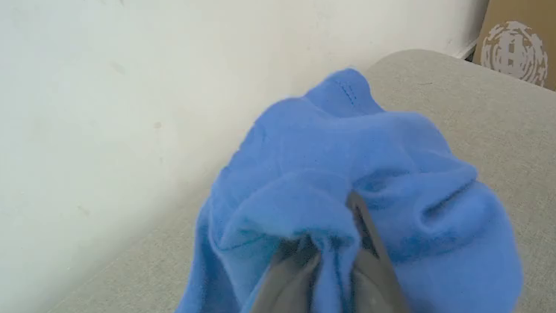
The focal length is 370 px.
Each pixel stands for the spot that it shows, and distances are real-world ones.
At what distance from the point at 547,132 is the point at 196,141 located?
47.9 cm

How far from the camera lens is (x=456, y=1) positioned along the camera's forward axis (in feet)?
2.784

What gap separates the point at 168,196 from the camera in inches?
22.56

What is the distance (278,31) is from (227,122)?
0.154 meters

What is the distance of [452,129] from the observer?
1.469 feet

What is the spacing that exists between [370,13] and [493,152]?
0.365 m

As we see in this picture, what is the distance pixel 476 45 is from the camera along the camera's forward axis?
1045 mm

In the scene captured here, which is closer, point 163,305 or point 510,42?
point 163,305

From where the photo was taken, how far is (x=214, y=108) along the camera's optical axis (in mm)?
541

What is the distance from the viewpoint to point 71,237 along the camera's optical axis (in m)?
0.503

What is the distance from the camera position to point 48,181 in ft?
1.460

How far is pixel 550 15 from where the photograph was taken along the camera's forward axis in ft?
2.525

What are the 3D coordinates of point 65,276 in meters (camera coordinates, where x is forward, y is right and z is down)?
(0.527, -0.273, 0.155)

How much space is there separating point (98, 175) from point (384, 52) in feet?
1.856

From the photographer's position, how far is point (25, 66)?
37.0cm

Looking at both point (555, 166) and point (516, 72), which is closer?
point (555, 166)

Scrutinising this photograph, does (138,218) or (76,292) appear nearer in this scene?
(76,292)

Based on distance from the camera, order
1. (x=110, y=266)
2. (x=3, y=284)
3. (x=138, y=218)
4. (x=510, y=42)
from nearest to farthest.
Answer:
(x=110, y=266) < (x=3, y=284) < (x=138, y=218) < (x=510, y=42)

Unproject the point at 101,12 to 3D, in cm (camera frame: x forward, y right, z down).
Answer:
(38.4, -17.0, -14.0)

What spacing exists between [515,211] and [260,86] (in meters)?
0.390

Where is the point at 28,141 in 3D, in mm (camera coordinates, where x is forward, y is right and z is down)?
(408, -246, -15)

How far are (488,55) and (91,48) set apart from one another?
978mm

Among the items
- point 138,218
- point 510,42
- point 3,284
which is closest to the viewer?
point 3,284
